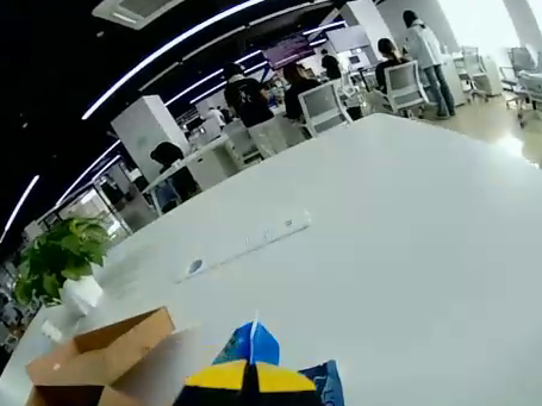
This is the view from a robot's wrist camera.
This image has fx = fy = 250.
**Which is closest to the camera between point (261,255) and point (269,289)?**
Point (269,289).

**Measure point (313,118) to point (261,255), straight line.**
About 230.9 cm.

**Pick the nearer of point (187,292) and point (153,185).**
Point (187,292).

**What's the range from the camera to point (145,297)?**
About 48.7 cm.

**Looking at this photo, what's the depth of point (286,299)?**
About 30.6 cm.

**Depth reading at point (313,118)?**
About 246.9 cm.

**Kindly provide the distance between point (187,292) and point (286,299).**
About 21.8 cm.

